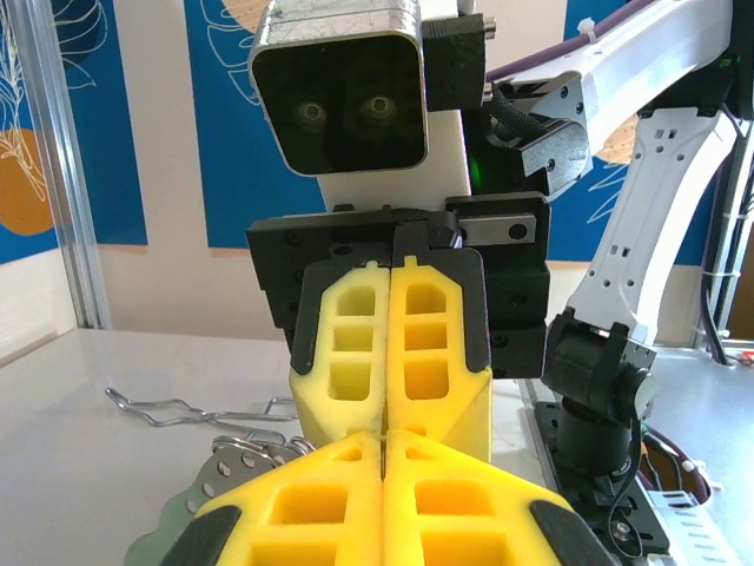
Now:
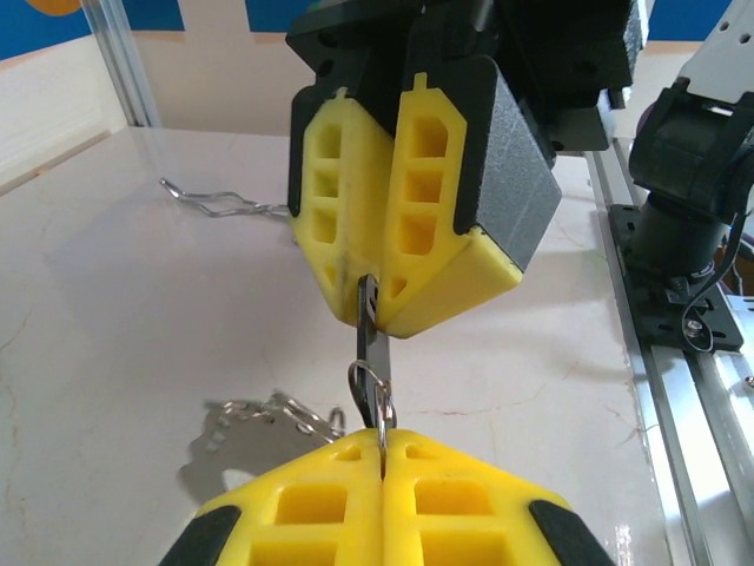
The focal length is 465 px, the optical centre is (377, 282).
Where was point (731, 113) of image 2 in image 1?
[608, 336]
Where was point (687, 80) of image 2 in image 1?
[573, 309]
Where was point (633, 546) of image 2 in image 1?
out of view
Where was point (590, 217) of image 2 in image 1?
[519, 415]
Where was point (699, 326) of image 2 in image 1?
[627, 528]
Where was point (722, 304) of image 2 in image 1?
[644, 502]
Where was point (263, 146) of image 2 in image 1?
[212, 350]
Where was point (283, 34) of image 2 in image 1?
[238, 248]
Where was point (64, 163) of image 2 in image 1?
[1, 369]
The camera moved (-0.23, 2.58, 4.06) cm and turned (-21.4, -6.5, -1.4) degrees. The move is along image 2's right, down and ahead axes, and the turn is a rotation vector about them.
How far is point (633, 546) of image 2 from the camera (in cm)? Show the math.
In image 1: out of view, so can't triangulate
Estimated depth ≈ 23.5 cm
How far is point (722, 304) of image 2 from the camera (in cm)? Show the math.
In image 1: (644, 502)
Lens distortion: small
Without the rotation = (644, 502) rotated by (21.4, 6.5, 1.4) degrees = (684, 328)
Parallax in x = 684 − 722 = -38 px
Pixels from centre = 684 − 377 = 307 px
Depth = (focal length × move right − pixels from centre × move ahead) / parallax = (465 × (-0.23) − 307 × 4.06) / (-38) = (-106.95 − 1246.42) / (-38) = -1353.37 / (-38) = 35.6 cm
